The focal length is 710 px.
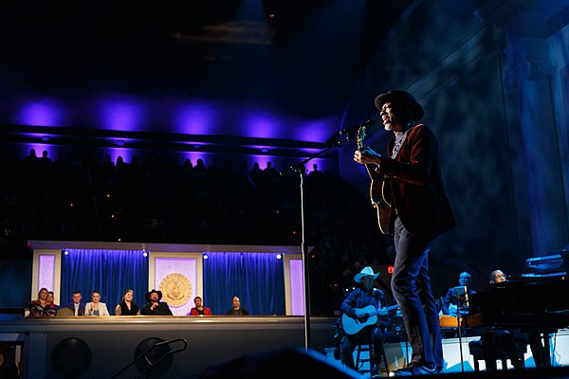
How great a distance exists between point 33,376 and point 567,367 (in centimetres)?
782

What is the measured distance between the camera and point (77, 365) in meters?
8.96

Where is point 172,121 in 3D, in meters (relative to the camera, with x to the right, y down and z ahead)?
(-2.88, -1.74, 18.25)

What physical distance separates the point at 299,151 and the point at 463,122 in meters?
7.31

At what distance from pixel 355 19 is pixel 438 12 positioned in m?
2.66

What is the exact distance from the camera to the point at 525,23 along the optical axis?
10805 millimetres

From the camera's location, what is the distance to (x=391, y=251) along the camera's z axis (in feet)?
46.9

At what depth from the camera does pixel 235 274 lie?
48.6ft

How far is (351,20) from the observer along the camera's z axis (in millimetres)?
16078

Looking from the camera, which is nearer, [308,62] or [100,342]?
[100,342]

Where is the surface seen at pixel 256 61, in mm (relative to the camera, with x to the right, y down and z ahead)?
(-661, -3034, 16828)

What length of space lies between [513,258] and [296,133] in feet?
29.3

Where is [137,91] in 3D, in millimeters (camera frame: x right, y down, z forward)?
(-3498, -2343, 17016)

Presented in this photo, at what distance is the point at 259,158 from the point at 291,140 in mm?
1018

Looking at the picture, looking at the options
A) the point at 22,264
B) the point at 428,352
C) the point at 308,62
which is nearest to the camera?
the point at 428,352

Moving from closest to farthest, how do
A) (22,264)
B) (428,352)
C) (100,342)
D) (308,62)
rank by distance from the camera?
1. (428,352)
2. (100,342)
3. (22,264)
4. (308,62)

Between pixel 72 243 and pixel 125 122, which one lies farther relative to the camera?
pixel 125 122

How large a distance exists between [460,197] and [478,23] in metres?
3.10

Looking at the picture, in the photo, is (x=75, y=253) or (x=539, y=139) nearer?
(x=539, y=139)

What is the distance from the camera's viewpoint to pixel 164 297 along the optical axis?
14117mm

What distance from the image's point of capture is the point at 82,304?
39.0ft

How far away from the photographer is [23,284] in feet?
42.7

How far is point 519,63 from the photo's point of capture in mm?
10812
